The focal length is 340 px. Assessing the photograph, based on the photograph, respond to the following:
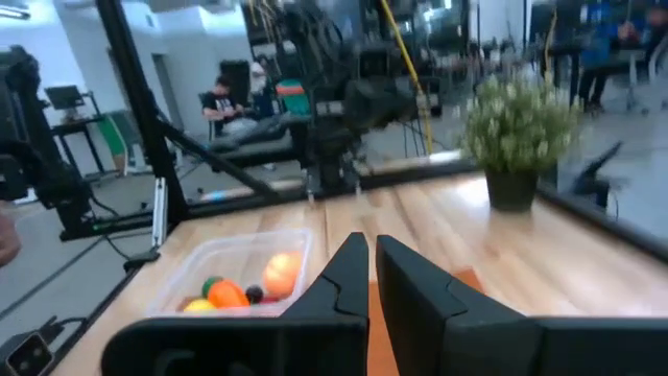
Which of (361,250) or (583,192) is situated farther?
(583,192)

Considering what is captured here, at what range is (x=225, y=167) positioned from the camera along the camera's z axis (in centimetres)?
78.5

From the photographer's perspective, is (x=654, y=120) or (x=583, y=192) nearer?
(x=583, y=192)

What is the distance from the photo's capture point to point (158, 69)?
15.364 ft

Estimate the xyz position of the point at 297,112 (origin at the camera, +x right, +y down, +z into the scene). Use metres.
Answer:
(-0.111, -0.256, 1.118)

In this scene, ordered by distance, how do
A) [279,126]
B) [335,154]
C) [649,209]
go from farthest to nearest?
[649,209], [279,126], [335,154]

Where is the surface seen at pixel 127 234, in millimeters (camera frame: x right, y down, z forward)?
(-477, 103, 789)

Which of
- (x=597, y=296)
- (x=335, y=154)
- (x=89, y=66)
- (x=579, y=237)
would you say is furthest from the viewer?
(x=89, y=66)

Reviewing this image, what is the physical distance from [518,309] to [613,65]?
206.41 inches

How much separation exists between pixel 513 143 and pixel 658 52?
5.356 meters

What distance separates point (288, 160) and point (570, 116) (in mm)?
841

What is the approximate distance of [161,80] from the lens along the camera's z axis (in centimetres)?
472.2

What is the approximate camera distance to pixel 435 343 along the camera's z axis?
6.2cm

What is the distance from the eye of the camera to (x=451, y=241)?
51.7 cm

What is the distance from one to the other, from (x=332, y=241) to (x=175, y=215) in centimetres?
41.9

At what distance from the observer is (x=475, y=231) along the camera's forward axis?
532mm

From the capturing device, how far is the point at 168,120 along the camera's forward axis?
2.456 feet

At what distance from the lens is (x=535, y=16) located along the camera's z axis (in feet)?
13.389

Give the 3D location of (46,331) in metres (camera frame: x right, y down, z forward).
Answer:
(-0.339, 0.168, 0.399)

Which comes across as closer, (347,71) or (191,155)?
(347,71)

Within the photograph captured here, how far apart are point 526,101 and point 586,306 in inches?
10.98

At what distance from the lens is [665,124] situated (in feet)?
11.738

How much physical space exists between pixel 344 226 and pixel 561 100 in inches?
15.38
